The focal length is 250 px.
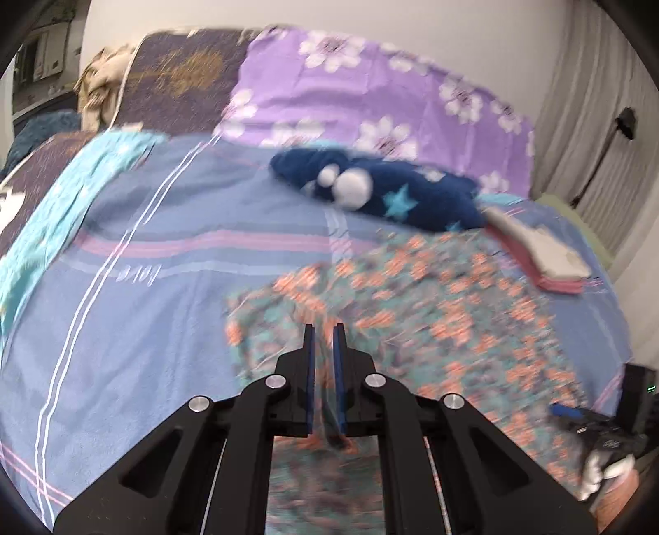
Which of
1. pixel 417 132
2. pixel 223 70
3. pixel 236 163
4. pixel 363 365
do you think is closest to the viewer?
pixel 363 365

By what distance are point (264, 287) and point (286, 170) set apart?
0.823ft

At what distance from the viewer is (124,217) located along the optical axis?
11.67 inches

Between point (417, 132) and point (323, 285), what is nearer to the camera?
point (323, 285)

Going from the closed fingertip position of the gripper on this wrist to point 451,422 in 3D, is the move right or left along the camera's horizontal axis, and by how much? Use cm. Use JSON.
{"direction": "right", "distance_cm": 3.6}

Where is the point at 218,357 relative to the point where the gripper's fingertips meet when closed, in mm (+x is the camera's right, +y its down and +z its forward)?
(-88, 38, 54)

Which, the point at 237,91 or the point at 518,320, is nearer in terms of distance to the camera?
the point at 518,320

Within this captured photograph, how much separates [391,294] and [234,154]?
18.51 inches

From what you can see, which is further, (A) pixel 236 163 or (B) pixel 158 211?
(A) pixel 236 163

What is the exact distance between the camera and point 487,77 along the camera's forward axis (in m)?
0.806

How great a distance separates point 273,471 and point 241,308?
0.451 ft

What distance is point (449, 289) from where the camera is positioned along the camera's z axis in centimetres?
28.4

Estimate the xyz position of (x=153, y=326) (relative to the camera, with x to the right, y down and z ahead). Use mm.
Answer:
(-163, 55, 195)

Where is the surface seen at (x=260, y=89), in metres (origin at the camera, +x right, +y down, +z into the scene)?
(-0.231, -0.617, 0.701)

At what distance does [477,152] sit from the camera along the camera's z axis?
2.934 ft

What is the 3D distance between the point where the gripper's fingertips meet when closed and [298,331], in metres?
0.084

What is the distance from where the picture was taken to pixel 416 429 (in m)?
0.055

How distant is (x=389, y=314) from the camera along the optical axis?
24.5 centimetres

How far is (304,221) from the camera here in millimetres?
346

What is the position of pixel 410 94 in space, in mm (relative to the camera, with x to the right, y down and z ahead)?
(324, -670, 779)

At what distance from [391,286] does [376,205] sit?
163mm

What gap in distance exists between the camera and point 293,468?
12.7 cm

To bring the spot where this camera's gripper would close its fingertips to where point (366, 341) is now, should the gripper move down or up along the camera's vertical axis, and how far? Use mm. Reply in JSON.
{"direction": "down", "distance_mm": 30}

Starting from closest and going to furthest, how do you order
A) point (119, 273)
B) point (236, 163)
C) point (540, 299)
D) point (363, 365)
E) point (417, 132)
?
point (363, 365), point (119, 273), point (540, 299), point (236, 163), point (417, 132)

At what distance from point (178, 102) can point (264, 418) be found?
99.1 cm

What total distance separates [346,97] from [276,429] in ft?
3.115

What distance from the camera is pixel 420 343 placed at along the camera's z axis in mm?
226
